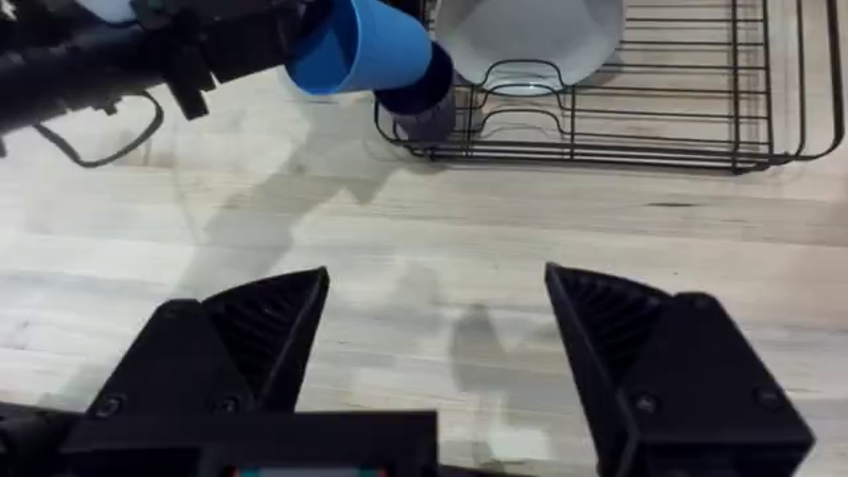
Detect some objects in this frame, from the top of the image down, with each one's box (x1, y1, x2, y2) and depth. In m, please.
black wire dish rack: [375, 0, 845, 174], 0.507 m
white bowl: [436, 0, 624, 95], 0.480 m
dark blue cup: [375, 42, 456, 142], 0.420 m

